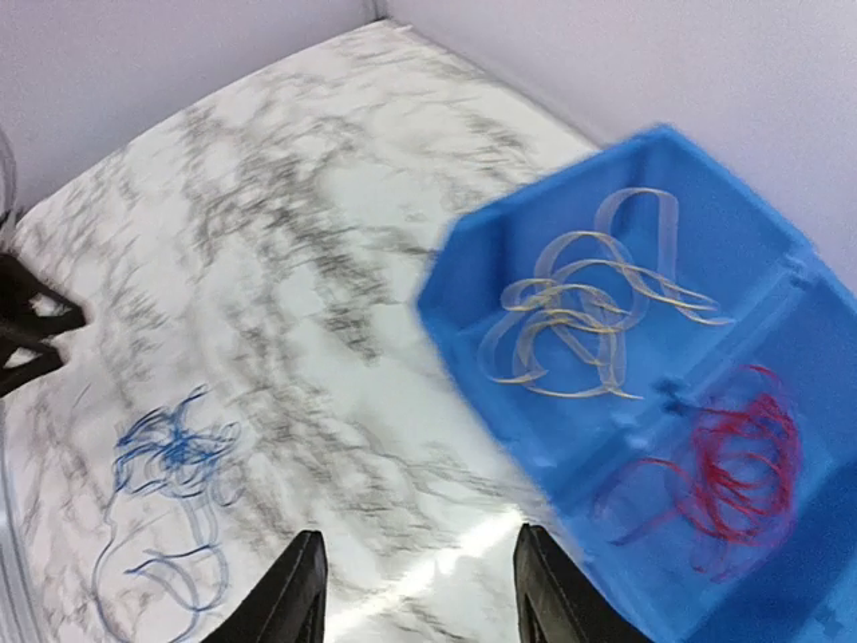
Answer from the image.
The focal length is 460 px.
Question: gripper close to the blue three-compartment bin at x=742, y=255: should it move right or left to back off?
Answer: Left

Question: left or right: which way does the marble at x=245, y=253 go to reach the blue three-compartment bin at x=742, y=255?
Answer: Right

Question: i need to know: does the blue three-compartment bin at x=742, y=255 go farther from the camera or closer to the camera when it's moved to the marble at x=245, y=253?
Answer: Farther

